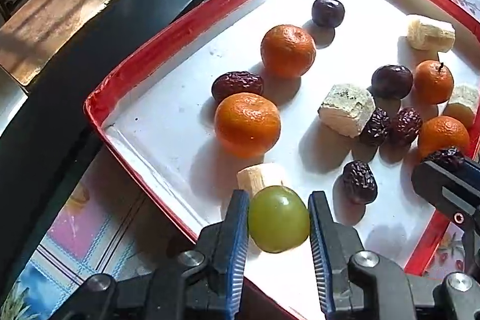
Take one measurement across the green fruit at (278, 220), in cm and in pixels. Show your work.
Real size: about 2.4 cm
Endpoints: (278, 185), (278, 252)
Apparent size = 252 - 185 = 67 px
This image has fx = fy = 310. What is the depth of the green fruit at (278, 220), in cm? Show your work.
Depth = focal length * real size / apparent size = 310 * 2.4 / 67 = 11.1 cm
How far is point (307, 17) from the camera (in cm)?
24.4
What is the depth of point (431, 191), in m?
0.135
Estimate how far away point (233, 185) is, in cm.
17.0
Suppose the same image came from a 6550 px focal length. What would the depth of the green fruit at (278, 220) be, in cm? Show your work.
Depth = focal length * real size / apparent size = 6550 * 2.4 / 67 = 234.6 cm
